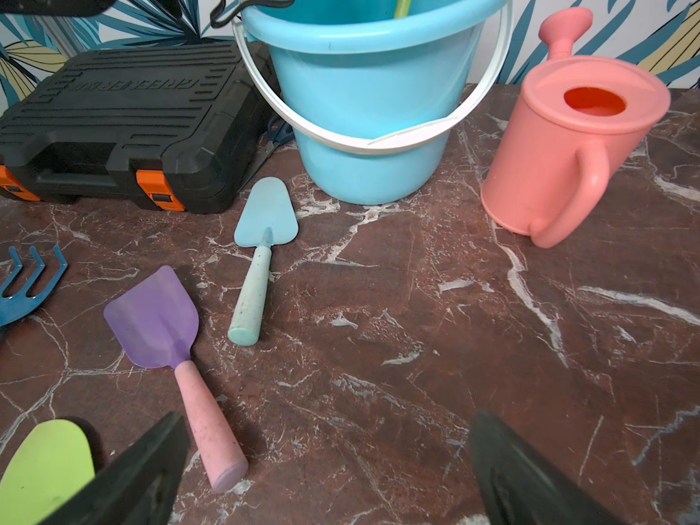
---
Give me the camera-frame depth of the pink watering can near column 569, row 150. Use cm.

23.9 cm

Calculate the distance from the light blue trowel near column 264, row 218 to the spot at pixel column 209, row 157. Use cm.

8.3 cm

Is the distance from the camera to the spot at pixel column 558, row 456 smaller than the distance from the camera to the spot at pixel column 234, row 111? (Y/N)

Y

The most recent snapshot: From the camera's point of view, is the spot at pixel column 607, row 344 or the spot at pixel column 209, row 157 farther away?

the spot at pixel column 209, row 157

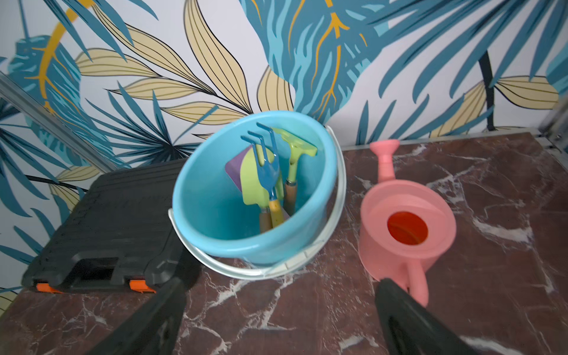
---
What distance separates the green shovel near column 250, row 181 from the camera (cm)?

34.3 cm

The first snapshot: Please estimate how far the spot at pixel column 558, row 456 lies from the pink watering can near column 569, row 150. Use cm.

20.9 cm

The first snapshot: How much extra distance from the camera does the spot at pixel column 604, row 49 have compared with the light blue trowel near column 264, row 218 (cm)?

10.7 cm

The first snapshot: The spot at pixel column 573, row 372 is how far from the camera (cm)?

25.0 cm

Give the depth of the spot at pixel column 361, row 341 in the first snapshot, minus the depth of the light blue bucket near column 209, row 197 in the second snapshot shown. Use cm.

-4.2 cm

